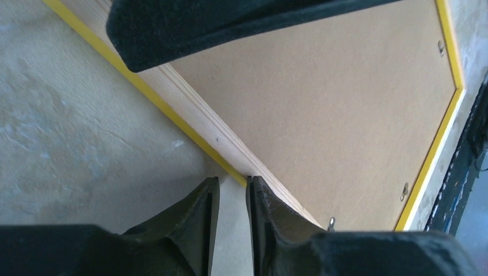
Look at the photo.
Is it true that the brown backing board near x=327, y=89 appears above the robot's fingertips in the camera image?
Yes.

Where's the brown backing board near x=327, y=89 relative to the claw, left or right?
I'd say right.

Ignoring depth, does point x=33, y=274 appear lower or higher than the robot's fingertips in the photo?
In the photo, point x=33, y=274 appears lower than the robot's fingertips.

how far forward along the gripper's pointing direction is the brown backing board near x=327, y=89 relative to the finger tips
9.2 cm from the fingertips.

